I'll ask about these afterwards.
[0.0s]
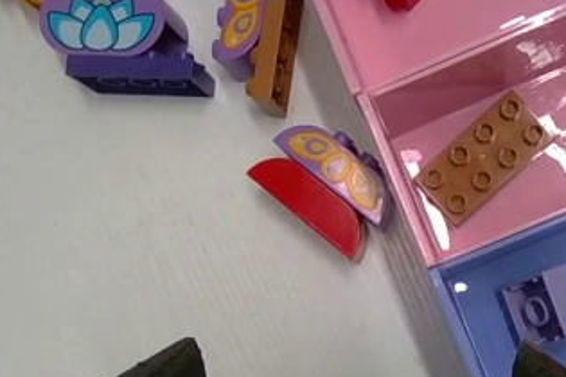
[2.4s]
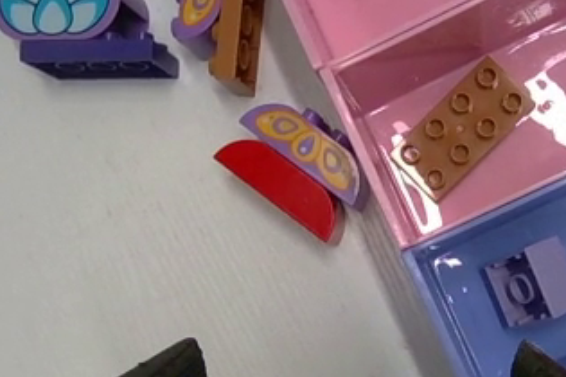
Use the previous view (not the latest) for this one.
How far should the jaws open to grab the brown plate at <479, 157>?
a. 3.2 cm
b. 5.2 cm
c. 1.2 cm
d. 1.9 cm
a.
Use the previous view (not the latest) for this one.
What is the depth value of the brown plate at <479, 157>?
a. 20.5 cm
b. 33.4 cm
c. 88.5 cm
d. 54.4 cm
b.
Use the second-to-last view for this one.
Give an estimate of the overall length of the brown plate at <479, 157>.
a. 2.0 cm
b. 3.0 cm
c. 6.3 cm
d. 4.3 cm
c.
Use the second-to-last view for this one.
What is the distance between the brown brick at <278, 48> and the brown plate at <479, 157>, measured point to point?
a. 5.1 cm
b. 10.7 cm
b.
